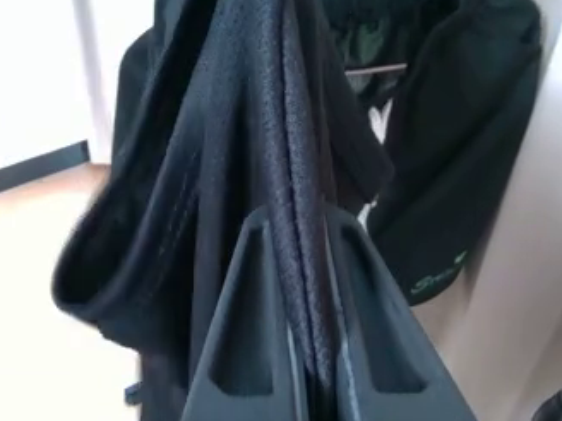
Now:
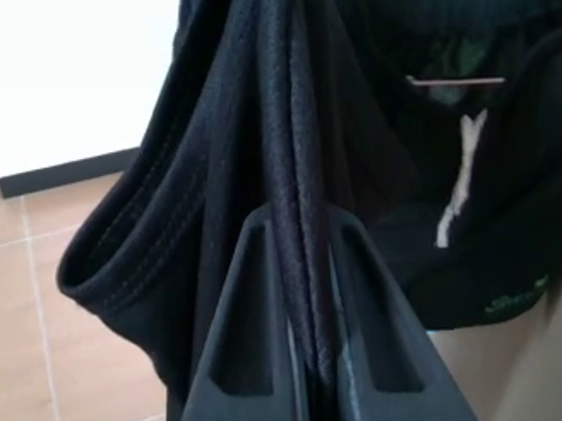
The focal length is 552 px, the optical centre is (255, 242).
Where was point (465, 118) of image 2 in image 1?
[372, 109]
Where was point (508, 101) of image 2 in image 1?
[411, 87]
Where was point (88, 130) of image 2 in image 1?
out of view
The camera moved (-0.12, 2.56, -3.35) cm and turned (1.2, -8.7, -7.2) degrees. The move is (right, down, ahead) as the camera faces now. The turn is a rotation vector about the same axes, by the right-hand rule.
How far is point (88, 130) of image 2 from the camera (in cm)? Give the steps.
Same point in image 1: out of view, so can't triangulate
Estimated depth ~ 194.6 cm
